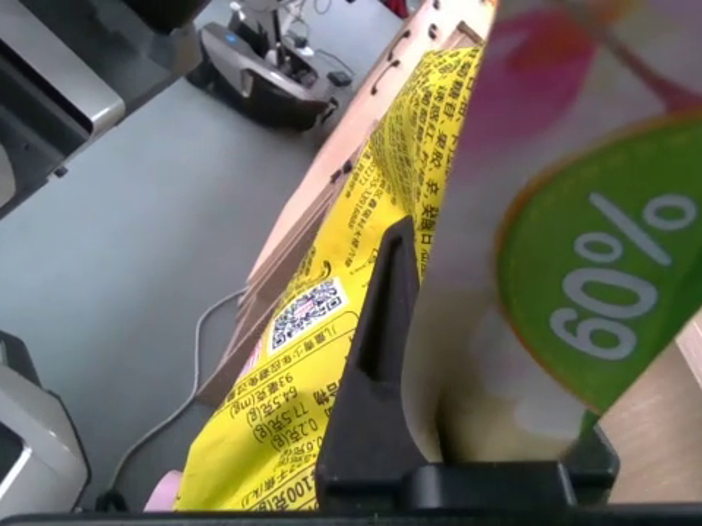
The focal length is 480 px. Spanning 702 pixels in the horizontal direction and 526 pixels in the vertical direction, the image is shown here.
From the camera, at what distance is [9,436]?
756 millimetres

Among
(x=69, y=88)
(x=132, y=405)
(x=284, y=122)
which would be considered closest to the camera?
(x=69, y=88)

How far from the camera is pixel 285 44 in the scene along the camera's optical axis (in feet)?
7.565

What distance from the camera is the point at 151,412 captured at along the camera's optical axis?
3.567ft

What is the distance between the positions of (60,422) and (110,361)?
1.071 ft

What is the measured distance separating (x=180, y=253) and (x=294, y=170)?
0.785 metres

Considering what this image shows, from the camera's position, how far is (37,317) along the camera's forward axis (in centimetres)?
108.2

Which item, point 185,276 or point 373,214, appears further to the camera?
point 185,276

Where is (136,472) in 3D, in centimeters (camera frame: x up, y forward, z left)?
(-42.3, 99.6, 43.0)

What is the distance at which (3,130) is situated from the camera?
1.205 ft

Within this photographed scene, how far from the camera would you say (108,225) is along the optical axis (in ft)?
4.406

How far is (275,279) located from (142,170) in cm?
64.7

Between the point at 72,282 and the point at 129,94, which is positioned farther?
the point at 72,282

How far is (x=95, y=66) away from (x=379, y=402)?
18.66 inches

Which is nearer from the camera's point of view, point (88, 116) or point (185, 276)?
point (88, 116)

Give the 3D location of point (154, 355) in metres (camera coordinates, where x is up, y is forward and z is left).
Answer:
(-0.221, 1.178, 0.466)

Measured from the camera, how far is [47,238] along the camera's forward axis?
1.211 meters

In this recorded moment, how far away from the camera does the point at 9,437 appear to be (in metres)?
0.756

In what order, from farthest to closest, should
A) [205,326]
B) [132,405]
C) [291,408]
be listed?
1. [205,326]
2. [132,405]
3. [291,408]

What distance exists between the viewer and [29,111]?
38.1 cm

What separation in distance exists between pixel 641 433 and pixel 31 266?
1241 mm

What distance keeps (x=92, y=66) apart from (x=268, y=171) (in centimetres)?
152.3

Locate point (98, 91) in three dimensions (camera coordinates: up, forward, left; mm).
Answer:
(148, 426, 216)
